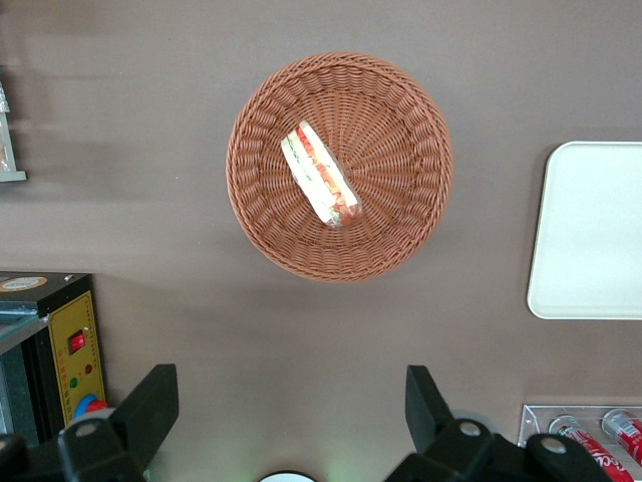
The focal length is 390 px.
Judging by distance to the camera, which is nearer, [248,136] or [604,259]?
[248,136]

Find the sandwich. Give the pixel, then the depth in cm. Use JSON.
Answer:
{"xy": [321, 174], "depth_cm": 46.3}

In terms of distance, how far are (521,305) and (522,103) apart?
30.0cm

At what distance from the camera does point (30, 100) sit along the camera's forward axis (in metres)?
0.541

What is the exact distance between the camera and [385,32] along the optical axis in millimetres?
515

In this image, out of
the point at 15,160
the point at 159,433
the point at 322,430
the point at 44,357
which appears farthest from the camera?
the point at 322,430

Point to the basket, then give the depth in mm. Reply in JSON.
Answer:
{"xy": [401, 216], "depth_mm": 558}

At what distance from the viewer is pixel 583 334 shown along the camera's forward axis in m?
0.615

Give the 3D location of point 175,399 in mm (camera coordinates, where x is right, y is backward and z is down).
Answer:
(-57, -148, 58)

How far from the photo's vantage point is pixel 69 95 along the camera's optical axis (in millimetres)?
538

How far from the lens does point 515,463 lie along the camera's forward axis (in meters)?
0.098

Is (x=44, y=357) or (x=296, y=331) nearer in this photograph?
(x=44, y=357)

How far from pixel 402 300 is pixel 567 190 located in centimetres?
28.6

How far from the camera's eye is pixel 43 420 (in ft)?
1.664

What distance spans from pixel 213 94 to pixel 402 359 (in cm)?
49.2

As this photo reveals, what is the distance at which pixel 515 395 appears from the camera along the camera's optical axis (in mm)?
642

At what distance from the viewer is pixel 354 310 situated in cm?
61.0

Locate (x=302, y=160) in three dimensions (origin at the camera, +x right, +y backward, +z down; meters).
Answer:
(-0.027, -0.485, -0.107)

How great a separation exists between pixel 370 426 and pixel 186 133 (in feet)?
1.813
